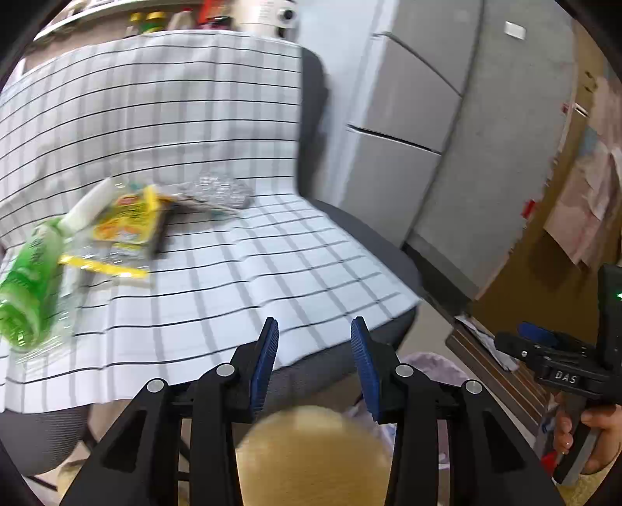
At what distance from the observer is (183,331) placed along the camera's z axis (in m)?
0.19

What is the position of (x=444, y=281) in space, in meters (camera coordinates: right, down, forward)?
(0.615, 0.074, 1.002)

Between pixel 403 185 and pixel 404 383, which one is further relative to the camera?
pixel 403 185

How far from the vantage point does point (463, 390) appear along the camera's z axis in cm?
6.1

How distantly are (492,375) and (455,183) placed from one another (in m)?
0.84

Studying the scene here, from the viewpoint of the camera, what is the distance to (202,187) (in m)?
0.36

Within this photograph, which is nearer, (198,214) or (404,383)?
(404,383)

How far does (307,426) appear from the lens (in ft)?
0.58

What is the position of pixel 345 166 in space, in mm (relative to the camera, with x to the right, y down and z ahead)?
(83, -249, 565)

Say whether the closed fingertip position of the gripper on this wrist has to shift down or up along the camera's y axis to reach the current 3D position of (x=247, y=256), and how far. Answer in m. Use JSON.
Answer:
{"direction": "up", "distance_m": 0.046}

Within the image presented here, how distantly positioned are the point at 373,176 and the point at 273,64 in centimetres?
40.2

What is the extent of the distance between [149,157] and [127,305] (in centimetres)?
27.4

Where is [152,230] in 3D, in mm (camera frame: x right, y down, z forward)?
(-200, -43, 247)

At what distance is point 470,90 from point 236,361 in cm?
113.1

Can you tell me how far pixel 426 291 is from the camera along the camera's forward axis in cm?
109.0

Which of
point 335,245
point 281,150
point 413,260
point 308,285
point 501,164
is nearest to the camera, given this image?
point 308,285

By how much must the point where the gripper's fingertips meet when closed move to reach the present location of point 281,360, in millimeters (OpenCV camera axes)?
(-26, 45, 60)

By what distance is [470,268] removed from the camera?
887mm

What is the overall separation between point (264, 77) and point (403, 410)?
510mm

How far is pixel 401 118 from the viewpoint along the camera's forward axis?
1.759 ft

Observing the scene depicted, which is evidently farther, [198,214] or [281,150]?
[281,150]

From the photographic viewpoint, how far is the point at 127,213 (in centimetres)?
24.3

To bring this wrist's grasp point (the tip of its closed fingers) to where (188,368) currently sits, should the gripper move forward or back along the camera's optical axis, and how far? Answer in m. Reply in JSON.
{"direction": "forward", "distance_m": 0.031}

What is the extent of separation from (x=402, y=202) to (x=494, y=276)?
48.0 cm

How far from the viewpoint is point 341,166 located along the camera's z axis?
0.58m

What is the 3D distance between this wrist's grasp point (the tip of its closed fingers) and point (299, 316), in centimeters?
10.6

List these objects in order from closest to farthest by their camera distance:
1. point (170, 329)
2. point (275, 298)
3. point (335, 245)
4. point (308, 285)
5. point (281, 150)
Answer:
1. point (170, 329)
2. point (275, 298)
3. point (308, 285)
4. point (335, 245)
5. point (281, 150)
